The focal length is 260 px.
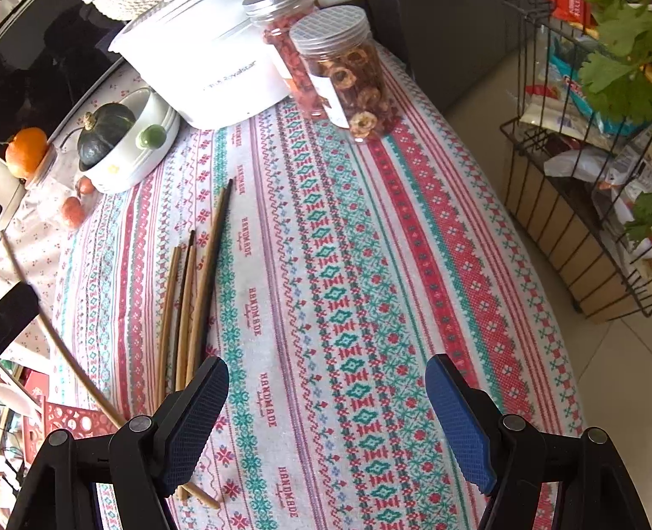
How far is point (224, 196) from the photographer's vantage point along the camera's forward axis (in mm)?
303

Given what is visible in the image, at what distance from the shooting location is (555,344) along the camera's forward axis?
0.528 feet

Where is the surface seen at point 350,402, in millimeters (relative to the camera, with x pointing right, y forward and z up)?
(16, 193, -91)

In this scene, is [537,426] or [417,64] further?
[417,64]

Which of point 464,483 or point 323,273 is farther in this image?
point 323,273

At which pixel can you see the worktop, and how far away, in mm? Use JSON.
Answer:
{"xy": [370, 283], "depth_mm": 222}

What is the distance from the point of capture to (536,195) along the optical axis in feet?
1.164

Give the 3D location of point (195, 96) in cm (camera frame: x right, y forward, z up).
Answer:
(-14.3, 28.8, 18.5)

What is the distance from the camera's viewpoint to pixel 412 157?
253mm

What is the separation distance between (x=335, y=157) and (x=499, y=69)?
0.695 meters

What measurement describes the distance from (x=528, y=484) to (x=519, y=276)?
0.560 feet

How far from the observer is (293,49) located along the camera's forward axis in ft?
0.733

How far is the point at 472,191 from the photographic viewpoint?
0.728 ft

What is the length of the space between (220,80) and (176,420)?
0.314 m

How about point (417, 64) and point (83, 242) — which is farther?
point (417, 64)

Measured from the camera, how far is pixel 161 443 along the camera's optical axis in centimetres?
6.3

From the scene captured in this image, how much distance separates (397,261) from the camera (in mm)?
221

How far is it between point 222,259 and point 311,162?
0.122 m
